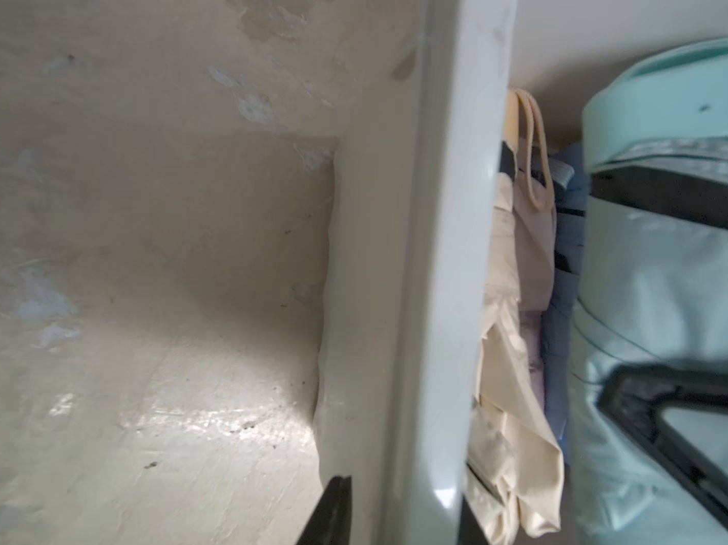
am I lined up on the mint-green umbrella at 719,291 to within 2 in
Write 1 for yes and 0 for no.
0
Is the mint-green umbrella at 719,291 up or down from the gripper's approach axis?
up
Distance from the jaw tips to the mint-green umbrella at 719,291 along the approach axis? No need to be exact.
1 in
